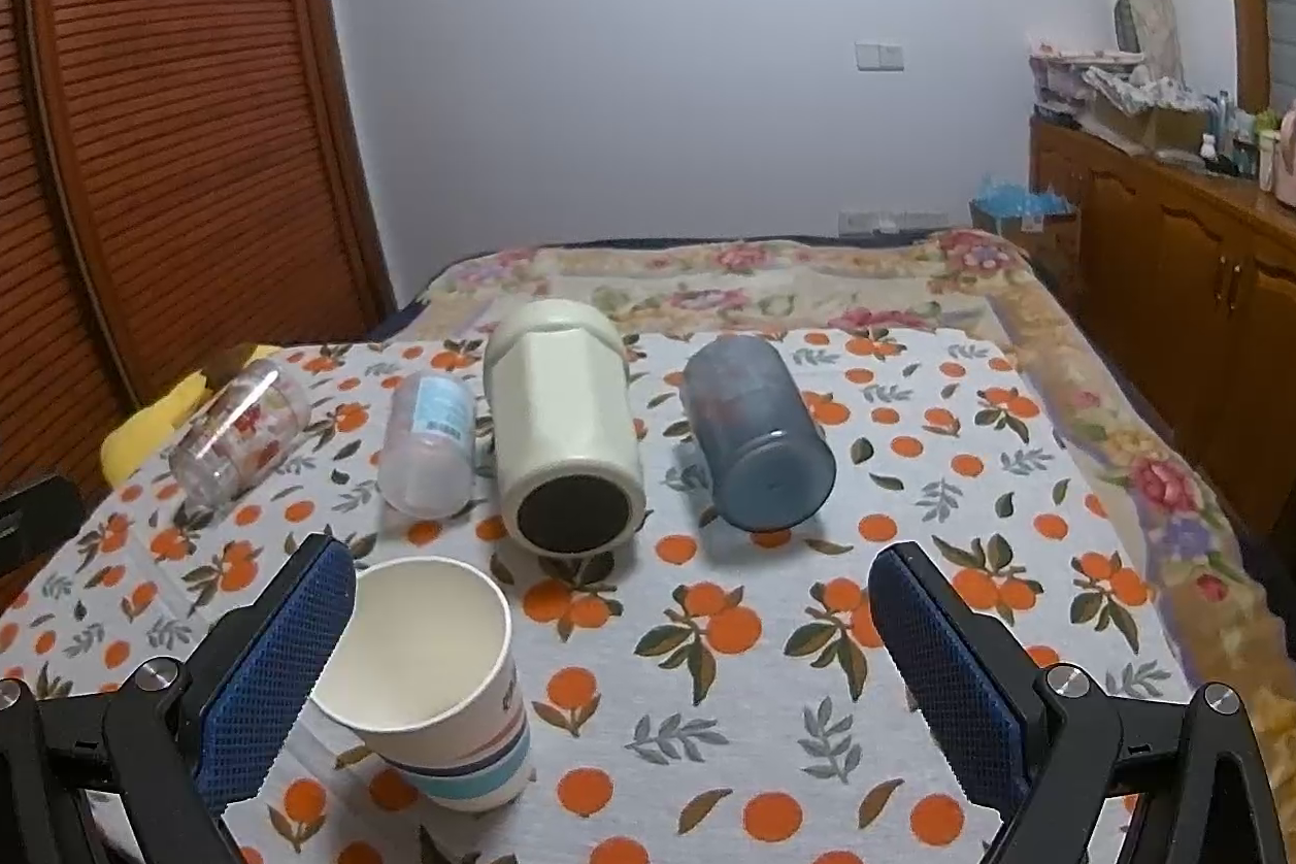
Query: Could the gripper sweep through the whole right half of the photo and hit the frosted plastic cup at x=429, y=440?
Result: no
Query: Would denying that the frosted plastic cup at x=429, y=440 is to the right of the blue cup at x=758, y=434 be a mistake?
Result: no
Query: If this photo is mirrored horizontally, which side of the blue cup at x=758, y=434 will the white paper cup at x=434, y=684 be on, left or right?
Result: right
